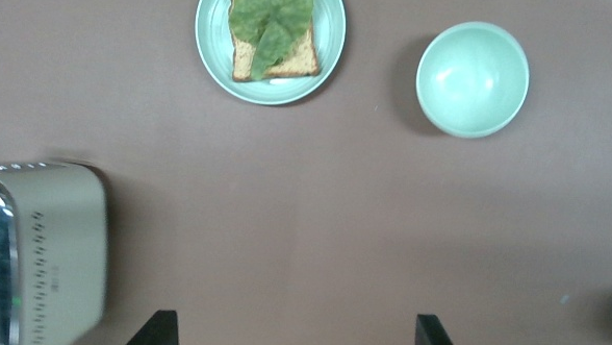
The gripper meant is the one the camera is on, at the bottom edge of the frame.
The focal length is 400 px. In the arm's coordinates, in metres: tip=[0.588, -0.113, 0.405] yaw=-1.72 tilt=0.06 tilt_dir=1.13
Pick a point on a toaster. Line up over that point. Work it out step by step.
Toaster: at (45, 205)
Where the gripper would land: (332, 207)
Gap right in the image ≈ -0.323 m
Gap up in the image ≈ 0.022 m
Image right, in the arm's axes = (cos(yaw), sin(yaw)) = (cos(-1.72), sin(-1.72)) = (-0.149, -0.989)
Image up, in the arm's axes = (-sin(yaw), cos(yaw)) = (0.989, -0.149)
Move = gap right × image right + gap up × image up = -0.323 × (-0.149, -0.989) + 0.022 × (0.989, -0.149) = (0.070, 0.316) m
Target = tip + move = (0.588, -0.113) + (0.070, 0.316) = (0.658, 0.203) m
Length of the move = √(0.070² + 0.316²) = 0.324 m
Lined up before moving (within 0.02 m)? 0.324 ≥ 0.02, so no
